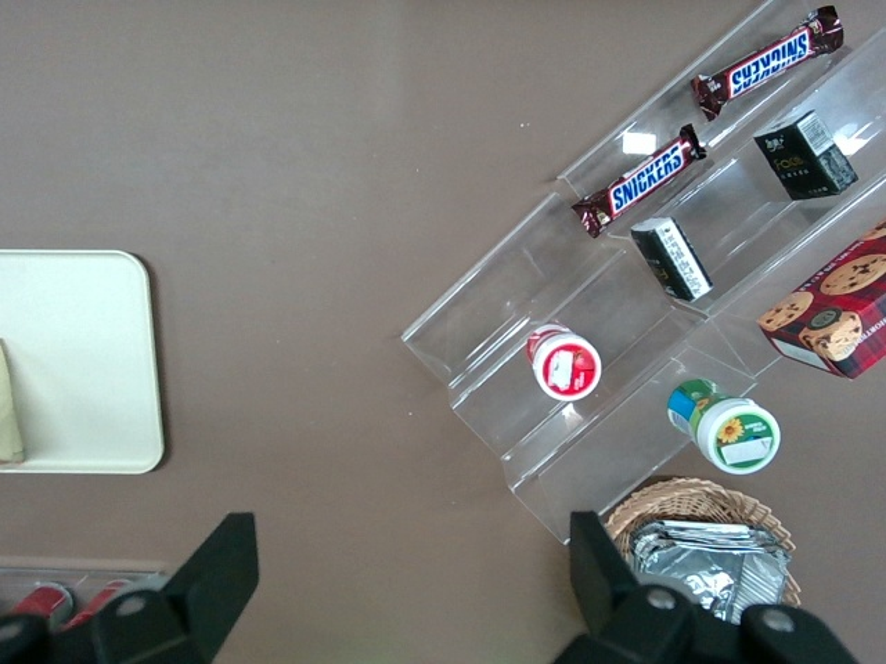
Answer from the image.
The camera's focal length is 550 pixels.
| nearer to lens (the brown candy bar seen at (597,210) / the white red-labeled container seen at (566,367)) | white red-labeled container |
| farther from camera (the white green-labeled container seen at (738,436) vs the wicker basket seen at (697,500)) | wicker basket |
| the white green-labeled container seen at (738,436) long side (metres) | 0.084 |
